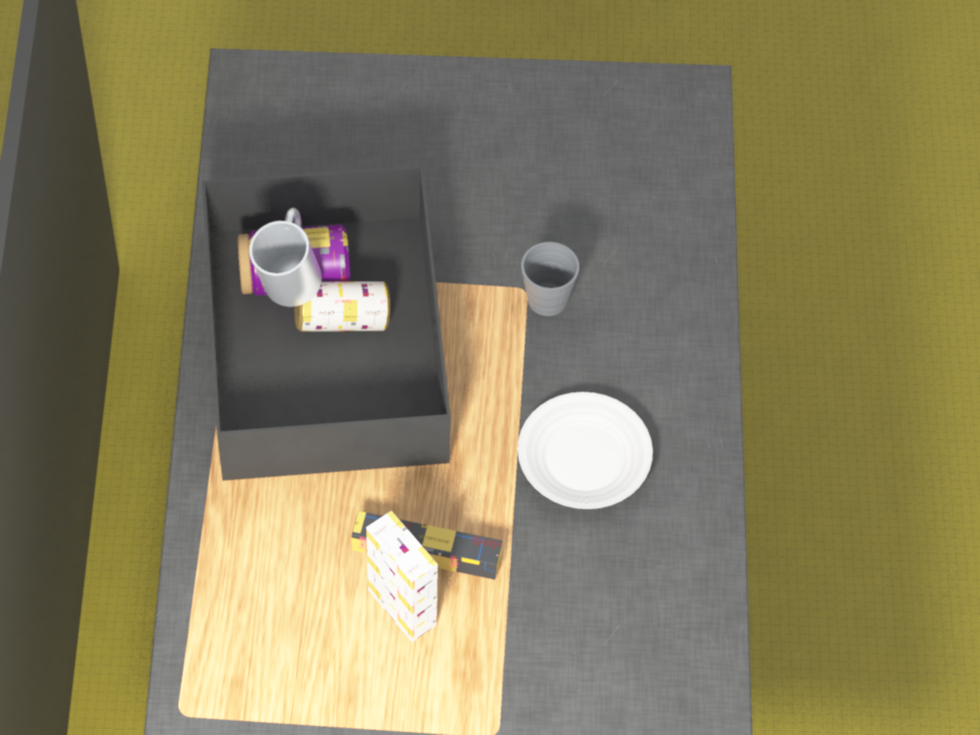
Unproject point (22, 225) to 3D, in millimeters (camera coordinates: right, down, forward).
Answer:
(-598, -181, 3491)

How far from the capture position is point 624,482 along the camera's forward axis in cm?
358.8

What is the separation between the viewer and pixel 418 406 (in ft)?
11.978

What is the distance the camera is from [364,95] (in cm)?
392.8

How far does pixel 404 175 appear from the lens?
3.724 meters

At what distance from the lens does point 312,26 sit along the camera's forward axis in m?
4.763

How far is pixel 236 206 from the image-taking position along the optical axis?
3.745 metres

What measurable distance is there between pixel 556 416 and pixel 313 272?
14.82 inches

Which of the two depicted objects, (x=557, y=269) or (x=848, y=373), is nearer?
(x=557, y=269)

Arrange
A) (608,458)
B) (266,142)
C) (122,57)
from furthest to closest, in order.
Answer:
(122,57)
(266,142)
(608,458)

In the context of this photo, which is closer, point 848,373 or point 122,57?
point 848,373

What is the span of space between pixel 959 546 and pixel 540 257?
95.3 centimetres

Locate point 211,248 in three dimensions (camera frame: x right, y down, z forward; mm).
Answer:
(-383, -163, 3749)

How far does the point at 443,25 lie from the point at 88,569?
1.203 m

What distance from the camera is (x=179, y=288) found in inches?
175.90

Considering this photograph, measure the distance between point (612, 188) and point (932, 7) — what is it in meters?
1.206

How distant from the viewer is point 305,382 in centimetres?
366.6
